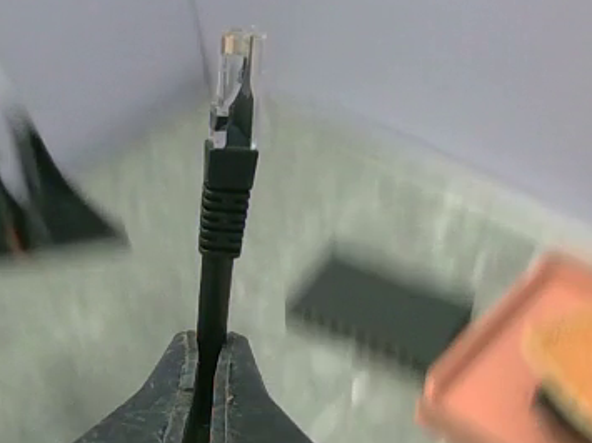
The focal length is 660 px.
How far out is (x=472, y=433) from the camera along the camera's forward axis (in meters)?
0.542

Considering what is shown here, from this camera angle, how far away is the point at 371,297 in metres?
0.670

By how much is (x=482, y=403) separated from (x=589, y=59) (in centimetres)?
32.6

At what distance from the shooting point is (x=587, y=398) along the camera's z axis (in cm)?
51.4

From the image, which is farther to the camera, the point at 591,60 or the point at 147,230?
the point at 147,230

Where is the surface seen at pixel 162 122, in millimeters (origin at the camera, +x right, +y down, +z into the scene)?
(-201, -148, 982)

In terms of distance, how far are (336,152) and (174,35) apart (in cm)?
31.1

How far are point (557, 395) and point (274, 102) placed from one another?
615 millimetres

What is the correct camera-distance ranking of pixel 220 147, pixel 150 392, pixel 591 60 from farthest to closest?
pixel 591 60, pixel 220 147, pixel 150 392

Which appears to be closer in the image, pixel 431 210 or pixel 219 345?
pixel 219 345

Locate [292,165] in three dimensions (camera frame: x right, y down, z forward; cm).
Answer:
(-0.6, -7.3, 87.7)

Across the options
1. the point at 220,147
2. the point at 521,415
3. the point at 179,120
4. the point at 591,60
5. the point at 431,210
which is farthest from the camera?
the point at 179,120

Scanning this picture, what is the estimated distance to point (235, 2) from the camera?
0.922 m

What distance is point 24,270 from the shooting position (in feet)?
2.529

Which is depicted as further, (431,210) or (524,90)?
(431,210)

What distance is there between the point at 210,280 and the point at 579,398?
459 millimetres

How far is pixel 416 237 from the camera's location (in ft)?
2.499

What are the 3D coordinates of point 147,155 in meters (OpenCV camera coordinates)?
(-0.210, -0.093, 0.921)

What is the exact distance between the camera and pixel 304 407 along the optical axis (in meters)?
0.607

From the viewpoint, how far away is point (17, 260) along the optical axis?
462 mm

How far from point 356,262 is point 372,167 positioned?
195 millimetres

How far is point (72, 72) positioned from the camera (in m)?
0.867

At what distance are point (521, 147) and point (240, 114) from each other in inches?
26.33
